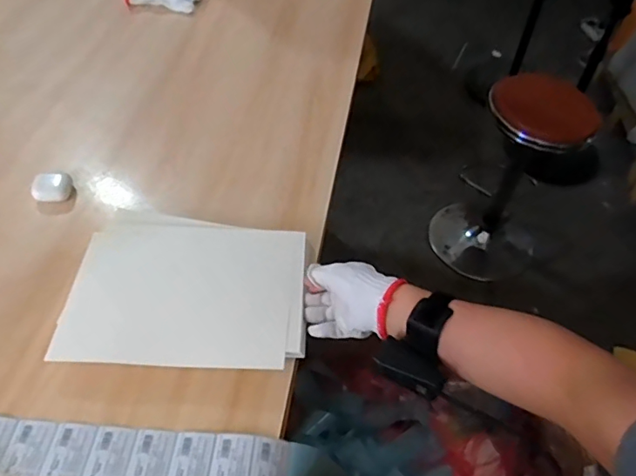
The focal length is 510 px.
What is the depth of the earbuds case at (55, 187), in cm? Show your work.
Edges: (30, 187), (74, 187)
Physical span ≈ 6.3 cm
Apparent span = 74 - 30 = 44 px
Distance = focal length × physical span / apparent span = 510 × 6.3 / 44 = 73.0 cm
